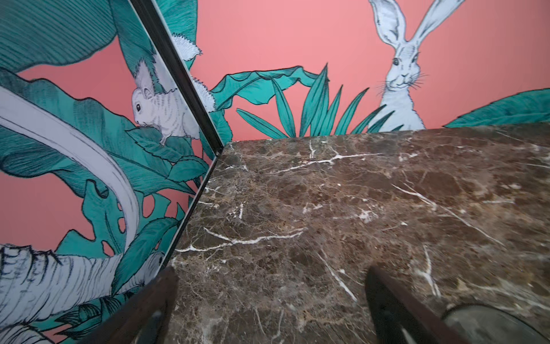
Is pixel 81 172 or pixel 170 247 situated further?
pixel 170 247

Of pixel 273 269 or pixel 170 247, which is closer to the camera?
pixel 273 269

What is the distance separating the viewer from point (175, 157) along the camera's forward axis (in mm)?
520

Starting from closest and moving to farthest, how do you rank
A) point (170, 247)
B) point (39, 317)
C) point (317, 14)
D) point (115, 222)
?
point (39, 317) → point (115, 222) → point (317, 14) → point (170, 247)

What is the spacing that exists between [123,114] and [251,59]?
0.30 m

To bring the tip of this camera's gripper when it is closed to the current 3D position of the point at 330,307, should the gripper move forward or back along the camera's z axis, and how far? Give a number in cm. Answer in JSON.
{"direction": "forward", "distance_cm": 20.4}

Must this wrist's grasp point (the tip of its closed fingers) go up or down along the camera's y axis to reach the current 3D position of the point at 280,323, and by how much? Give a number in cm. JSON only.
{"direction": "down", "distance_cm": 17.7}

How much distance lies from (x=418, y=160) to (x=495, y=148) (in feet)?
0.48

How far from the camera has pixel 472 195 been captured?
35.6 centimetres

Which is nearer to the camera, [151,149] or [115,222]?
[115,222]

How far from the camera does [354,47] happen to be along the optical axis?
16.46 inches

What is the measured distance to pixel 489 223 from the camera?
0.32 meters

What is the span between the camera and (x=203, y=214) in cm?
47.8

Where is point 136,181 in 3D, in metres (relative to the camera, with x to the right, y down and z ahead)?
(-0.282, 0.031, 0.411)

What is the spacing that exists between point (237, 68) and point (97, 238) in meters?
0.45

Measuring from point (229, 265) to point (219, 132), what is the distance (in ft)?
1.34

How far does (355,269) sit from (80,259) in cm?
45.4

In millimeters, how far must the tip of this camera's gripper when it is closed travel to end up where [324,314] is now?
269

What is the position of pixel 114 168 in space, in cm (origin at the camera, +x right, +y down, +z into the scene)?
(-29.6, 0.4, 36.9)

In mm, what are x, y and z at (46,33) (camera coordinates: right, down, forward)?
(-327, -182, 283)

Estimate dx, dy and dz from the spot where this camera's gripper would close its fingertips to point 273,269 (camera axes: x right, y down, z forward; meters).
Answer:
(0.008, 0.126, 0.260)

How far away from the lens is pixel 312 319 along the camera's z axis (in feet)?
0.96

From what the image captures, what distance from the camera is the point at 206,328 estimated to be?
318mm

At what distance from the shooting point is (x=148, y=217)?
43.8 cm

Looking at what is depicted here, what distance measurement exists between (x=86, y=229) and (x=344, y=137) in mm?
585

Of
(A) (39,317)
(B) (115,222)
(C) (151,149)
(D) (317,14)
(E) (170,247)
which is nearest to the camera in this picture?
(A) (39,317)

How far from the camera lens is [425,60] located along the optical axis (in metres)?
0.41
